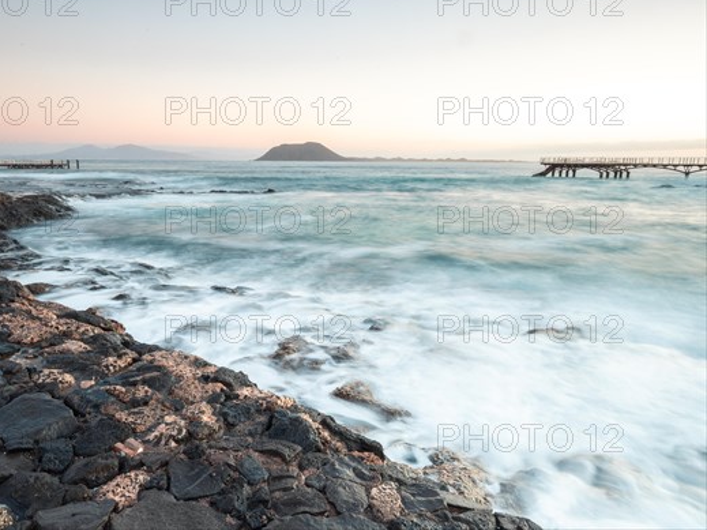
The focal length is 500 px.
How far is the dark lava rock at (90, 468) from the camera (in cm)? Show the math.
Endpoints: (61, 478), (120, 466)
Actual size ~ 32.8 cm
Size in the image = sqrt((120 - 61)**2 + (478 - 466)**2) = 60 px
Distance from the camera = focal length * actual size / size in the image = 500 * 32.8 / 60 = 273.3 cm
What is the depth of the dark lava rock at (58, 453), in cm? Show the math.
Endpoints: (39, 455), (73, 455)
Actual size ~ 19.8 cm
Size in the image = 73 - 39 = 34 px
Distance from the camera = focal length * actual size / size in the image = 500 * 19.8 / 34 = 291.2 cm
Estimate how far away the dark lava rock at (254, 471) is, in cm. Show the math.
Endpoints: (240, 455), (263, 482)
Actual size ~ 20.6 cm
Size in the image = sqrt((263 - 240)**2 + (482 - 455)**2) = 35 px
Distance from the camera = focal length * actual size / size in the image = 500 * 20.6 / 35 = 294.3 cm
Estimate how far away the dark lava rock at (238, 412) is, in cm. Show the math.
Endpoints: (220, 413), (256, 413)
Actual size ~ 26.3 cm
Size in the image = 256 - 220 = 36 px
Distance from the camera = focal length * actual size / size in the image = 500 * 26.3 / 36 = 365.3 cm
